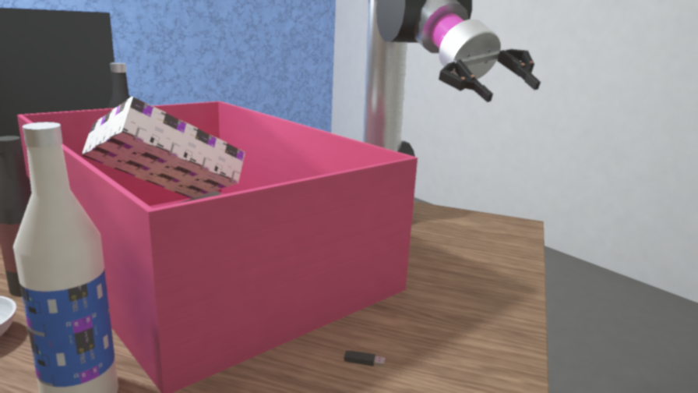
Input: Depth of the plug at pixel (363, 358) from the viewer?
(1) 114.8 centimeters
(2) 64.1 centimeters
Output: (2) 64.1 centimeters
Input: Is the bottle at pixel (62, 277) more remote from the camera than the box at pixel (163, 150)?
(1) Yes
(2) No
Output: (2) No
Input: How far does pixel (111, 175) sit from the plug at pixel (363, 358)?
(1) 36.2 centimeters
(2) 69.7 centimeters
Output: (2) 69.7 centimeters
